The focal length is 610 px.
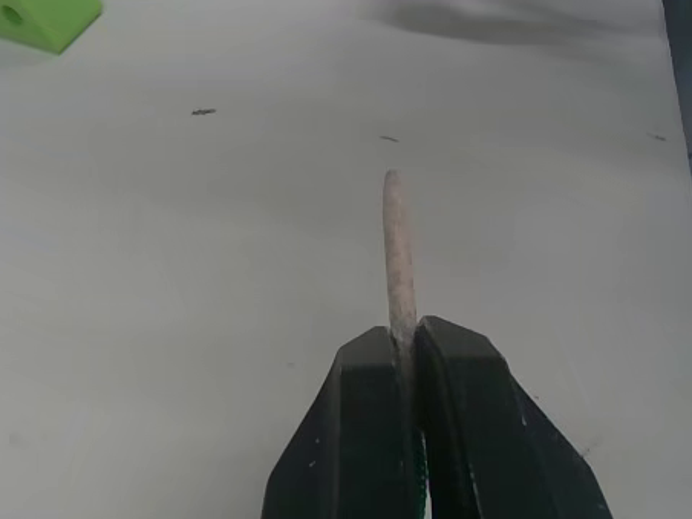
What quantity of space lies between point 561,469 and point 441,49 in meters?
0.20

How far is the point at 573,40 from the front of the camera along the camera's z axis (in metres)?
0.25

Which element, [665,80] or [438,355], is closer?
[438,355]

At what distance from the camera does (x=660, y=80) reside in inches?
9.13

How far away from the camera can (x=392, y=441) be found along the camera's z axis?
0.07m

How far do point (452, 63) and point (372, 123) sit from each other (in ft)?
0.16

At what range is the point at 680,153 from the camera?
207 mm

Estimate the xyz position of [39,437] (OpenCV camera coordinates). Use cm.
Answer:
(-7.0, 4.0, 13.6)

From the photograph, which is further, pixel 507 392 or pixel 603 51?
pixel 603 51

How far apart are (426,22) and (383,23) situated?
0.02m

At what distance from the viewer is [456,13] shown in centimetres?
25.2

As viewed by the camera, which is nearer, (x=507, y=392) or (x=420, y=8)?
(x=507, y=392)

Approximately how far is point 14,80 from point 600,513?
226mm

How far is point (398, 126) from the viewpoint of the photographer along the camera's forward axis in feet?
0.68

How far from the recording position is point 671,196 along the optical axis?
0.640 ft

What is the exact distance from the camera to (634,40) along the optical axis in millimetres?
248

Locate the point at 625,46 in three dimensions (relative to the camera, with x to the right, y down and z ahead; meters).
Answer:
(0.113, -0.086, 0.246)
